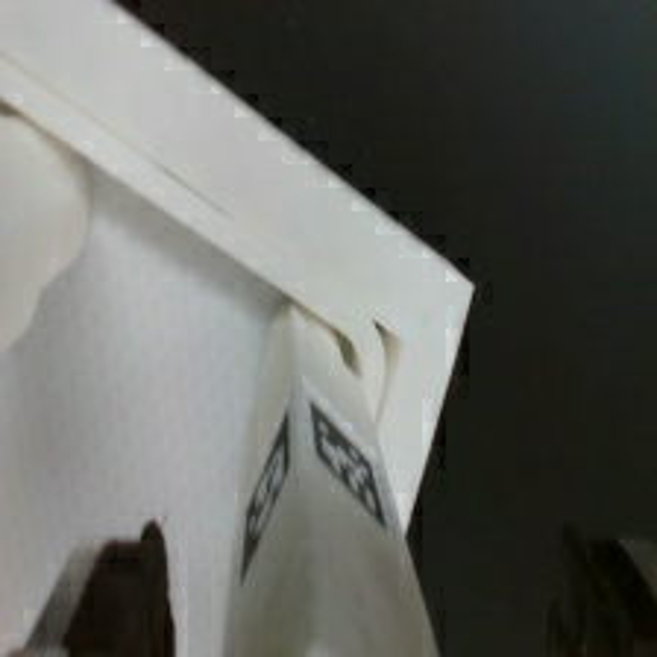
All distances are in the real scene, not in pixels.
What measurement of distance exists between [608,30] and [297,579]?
0.185 metres

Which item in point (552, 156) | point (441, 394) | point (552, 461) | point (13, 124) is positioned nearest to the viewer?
point (13, 124)

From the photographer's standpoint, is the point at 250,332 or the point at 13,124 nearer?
the point at 13,124

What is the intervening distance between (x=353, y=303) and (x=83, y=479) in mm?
118

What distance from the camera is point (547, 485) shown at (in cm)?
21.6

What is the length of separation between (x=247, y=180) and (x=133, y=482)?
3.61 inches

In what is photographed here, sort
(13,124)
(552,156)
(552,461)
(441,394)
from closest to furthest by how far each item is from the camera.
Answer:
(13,124) → (441,394) → (552,156) → (552,461)

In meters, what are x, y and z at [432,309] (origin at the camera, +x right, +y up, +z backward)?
(0.036, 0.003, -0.167)

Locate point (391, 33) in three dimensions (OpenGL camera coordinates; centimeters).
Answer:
(2.2, 6.2, -17.7)

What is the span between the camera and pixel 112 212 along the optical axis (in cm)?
17.3

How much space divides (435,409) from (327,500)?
0.088 m

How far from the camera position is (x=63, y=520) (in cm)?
19.0

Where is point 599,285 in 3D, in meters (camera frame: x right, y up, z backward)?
(0.117, 0.009, -0.204)

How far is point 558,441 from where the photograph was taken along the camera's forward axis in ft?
0.698

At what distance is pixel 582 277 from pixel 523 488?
5.9 centimetres

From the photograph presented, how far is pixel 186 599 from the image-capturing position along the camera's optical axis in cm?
20.2

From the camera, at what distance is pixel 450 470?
208mm

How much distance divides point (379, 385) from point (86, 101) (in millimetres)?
109

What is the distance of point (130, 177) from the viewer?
0.148m

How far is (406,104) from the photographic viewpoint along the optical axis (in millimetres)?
182

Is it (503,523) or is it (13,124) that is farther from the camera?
(503,523)

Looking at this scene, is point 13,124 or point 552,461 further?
point 552,461

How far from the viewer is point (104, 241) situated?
175 mm
